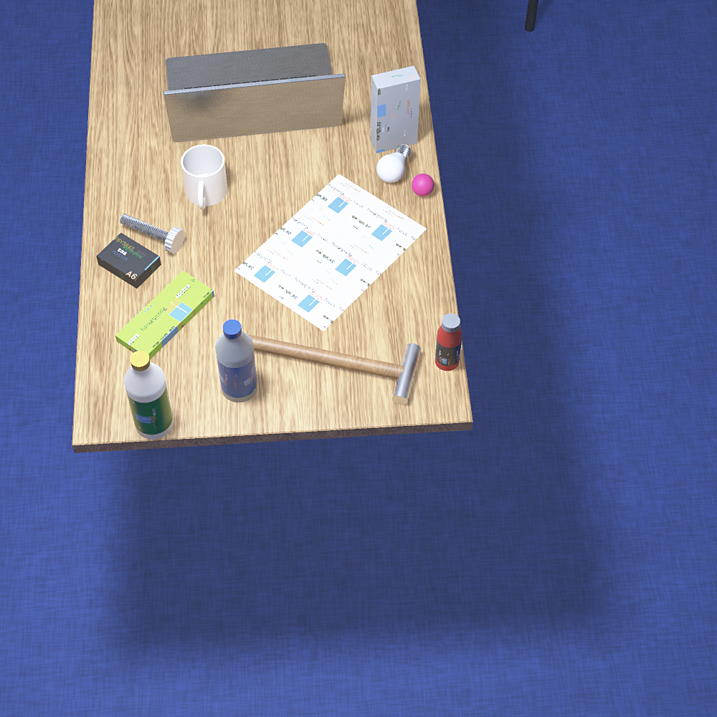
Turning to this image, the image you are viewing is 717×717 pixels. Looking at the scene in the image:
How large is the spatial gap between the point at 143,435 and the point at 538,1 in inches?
84.75

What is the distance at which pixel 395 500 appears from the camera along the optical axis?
10.478ft

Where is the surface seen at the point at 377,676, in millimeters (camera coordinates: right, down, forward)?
(40, 671, 2962)

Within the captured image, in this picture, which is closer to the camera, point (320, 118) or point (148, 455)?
point (320, 118)

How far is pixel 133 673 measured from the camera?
2963 mm

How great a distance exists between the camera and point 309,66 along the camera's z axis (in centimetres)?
280.5

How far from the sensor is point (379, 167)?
8.601 ft

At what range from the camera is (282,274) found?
253.0cm

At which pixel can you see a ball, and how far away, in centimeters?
[422, 184], 260.0 centimeters

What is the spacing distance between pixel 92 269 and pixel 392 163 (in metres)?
0.585

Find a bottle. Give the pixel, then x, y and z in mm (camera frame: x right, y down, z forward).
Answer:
[148,397], at (-334, 62, 2232)

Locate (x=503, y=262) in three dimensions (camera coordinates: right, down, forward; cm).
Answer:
(36.9, -24.4, 357.3)

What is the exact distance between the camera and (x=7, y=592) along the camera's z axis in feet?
10.055

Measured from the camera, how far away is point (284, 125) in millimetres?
2694

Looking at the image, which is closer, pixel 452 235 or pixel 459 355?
pixel 459 355

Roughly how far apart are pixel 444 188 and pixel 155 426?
5.277 feet

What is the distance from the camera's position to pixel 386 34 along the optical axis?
2.873m

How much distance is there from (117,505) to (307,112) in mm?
1058
